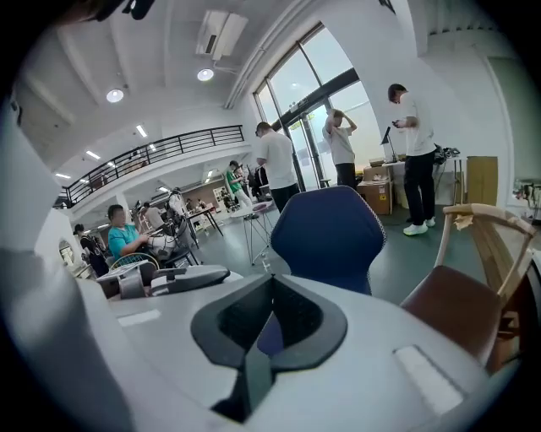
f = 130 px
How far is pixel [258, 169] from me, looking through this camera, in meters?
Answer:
Its depth is about 4.479 m.
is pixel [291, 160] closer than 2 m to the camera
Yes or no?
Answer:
yes
